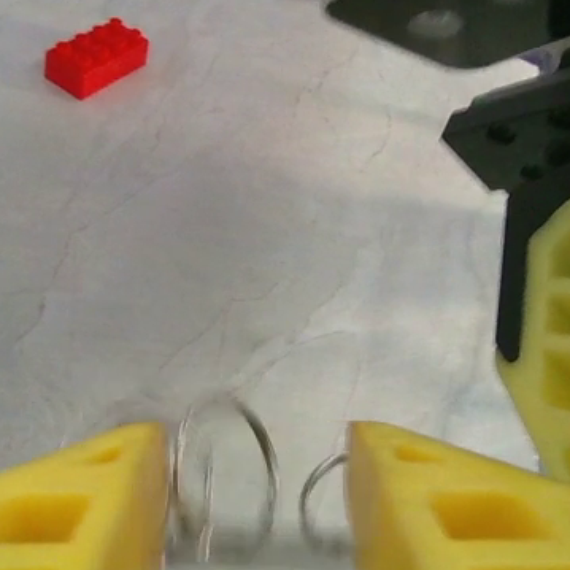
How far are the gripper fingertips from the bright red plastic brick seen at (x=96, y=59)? Distance is 33.1 centimeters.
